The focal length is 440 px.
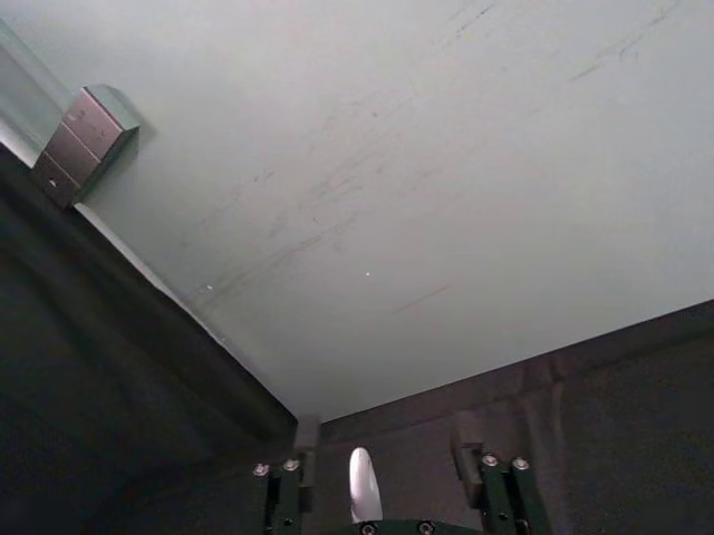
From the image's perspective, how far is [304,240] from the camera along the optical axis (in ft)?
2.560

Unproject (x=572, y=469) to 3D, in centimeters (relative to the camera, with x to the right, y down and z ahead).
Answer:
(14.7, 13.8, 29.7)

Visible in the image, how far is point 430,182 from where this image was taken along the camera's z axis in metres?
0.662

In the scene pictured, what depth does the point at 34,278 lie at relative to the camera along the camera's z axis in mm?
830

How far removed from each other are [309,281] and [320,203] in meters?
0.165

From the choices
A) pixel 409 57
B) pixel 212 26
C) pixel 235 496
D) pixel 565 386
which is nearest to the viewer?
pixel 565 386

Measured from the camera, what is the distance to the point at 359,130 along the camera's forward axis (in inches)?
25.58

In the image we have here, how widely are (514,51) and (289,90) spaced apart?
0.314 metres

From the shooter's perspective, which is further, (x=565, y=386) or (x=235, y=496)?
(x=235, y=496)

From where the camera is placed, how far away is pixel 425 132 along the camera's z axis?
625 mm

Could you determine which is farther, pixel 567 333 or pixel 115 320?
pixel 115 320

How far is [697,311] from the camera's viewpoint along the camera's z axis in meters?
0.323

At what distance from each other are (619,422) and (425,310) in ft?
1.612

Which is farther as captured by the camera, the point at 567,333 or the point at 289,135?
the point at 567,333

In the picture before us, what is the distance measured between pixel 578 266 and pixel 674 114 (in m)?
0.236

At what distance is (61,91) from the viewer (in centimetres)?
75.5

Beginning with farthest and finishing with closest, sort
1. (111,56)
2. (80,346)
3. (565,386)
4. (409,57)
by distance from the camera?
1. (80,346)
2. (111,56)
3. (409,57)
4. (565,386)

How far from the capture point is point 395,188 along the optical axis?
2.238 feet

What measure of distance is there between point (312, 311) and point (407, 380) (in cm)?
23.8

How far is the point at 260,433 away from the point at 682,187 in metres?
0.912

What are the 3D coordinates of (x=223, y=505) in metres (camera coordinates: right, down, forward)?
(-0.166, 0.298, 0.547)

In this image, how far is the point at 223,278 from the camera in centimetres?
88.3

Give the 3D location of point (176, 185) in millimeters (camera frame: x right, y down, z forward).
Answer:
(-326, -150, 794)
